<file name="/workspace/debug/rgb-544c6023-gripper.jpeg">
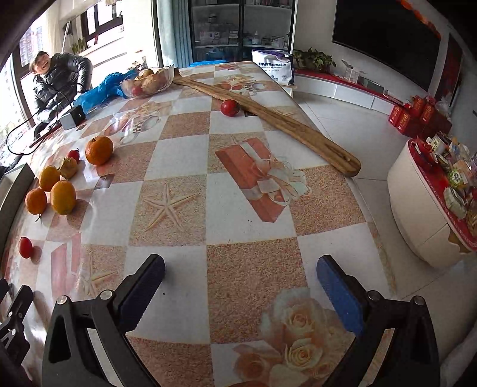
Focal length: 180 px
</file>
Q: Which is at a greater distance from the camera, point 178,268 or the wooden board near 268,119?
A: wooden board near 268,119
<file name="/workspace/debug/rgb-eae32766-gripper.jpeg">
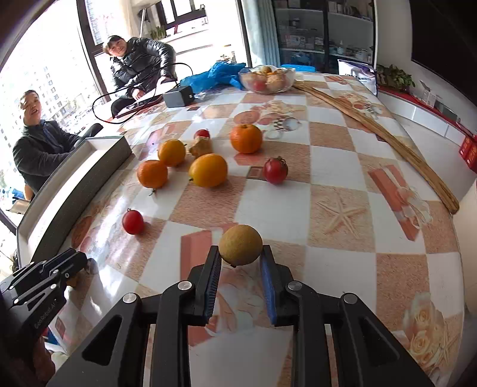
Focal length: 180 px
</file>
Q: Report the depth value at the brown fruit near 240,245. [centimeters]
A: 10.1
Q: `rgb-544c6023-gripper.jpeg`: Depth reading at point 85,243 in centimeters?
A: 11.2
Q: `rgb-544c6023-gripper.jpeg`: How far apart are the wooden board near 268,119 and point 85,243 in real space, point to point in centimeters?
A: 23.1
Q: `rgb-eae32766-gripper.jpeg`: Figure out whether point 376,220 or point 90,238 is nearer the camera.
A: point 376,220
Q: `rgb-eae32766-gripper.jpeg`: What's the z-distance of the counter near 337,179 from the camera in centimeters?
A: 16.6
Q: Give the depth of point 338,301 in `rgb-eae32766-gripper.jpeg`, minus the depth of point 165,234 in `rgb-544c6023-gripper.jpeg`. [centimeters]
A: -5.7
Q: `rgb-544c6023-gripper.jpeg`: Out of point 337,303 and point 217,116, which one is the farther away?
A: point 217,116
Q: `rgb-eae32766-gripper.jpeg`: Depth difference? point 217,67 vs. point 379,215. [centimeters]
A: 23.2
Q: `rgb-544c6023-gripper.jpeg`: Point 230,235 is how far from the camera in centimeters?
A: 12.4
